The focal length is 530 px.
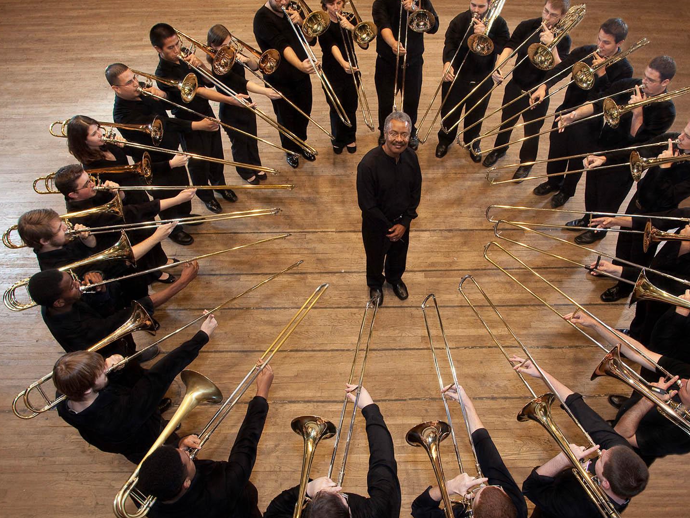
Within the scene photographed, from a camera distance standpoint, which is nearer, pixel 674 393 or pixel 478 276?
pixel 674 393

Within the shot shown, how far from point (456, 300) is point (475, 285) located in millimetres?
233

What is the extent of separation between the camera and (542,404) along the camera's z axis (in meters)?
3.25

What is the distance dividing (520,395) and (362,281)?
1.64 m

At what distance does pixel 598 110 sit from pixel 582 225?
107cm

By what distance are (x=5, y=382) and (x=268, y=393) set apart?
7.27ft

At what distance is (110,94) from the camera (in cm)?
652

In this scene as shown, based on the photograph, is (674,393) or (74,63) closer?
(674,393)

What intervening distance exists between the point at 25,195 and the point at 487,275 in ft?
15.6

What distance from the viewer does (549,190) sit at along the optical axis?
529cm

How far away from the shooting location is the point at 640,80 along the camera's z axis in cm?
423

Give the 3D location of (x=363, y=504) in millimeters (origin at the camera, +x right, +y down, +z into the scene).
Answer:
(102, 1333, 2863)

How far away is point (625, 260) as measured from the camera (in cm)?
430

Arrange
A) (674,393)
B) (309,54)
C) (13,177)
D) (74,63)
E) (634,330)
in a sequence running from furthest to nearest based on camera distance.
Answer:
(74,63), (13,177), (309,54), (634,330), (674,393)

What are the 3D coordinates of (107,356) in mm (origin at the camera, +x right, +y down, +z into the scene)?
(-1625, 672, 3715)

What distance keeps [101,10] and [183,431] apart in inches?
247

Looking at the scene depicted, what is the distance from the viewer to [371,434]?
310cm

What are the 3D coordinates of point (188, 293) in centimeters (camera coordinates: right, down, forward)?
(-138, 31, 477)

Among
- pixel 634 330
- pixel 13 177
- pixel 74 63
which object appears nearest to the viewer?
pixel 634 330

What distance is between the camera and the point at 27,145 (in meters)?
6.08

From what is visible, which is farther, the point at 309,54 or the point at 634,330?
the point at 309,54

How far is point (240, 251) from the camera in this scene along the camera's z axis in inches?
199

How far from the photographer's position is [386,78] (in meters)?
5.41
